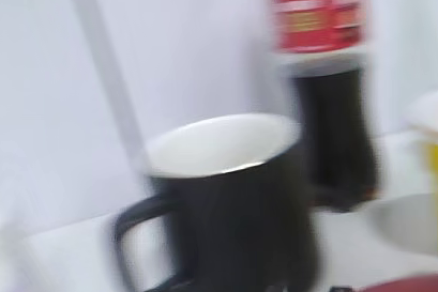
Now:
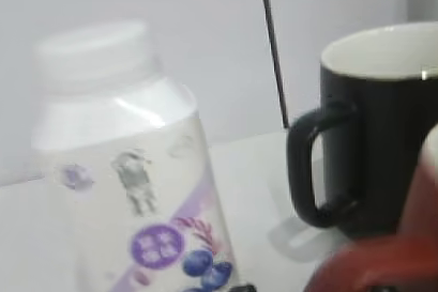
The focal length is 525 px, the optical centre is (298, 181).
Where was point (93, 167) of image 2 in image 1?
out of view
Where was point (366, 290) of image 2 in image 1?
on the gripper
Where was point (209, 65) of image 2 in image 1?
out of view
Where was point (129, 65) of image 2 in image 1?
out of view
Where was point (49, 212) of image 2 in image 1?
out of view
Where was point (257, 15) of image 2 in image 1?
out of view
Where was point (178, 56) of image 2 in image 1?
out of view
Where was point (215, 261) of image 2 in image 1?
moved
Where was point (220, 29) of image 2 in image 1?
out of view
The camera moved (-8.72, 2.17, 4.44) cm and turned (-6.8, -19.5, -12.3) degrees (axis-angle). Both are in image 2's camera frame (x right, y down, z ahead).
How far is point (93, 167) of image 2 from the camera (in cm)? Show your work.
In image 1: out of view, so can't triangulate
Depth: about 17.6 cm
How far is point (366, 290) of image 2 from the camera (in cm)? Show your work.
In image 1: it moves with the camera, so can't triangulate
Depth: about 11.5 cm
